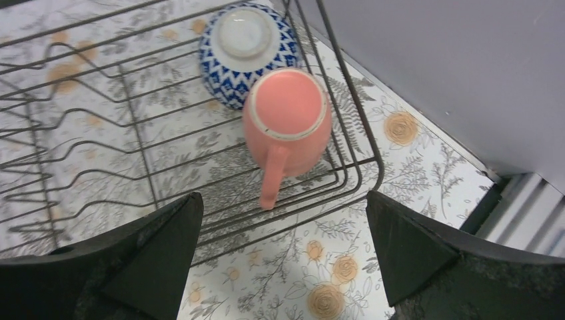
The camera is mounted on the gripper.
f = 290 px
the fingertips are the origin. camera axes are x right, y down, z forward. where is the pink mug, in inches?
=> (0.1, -2.2, 2.4)
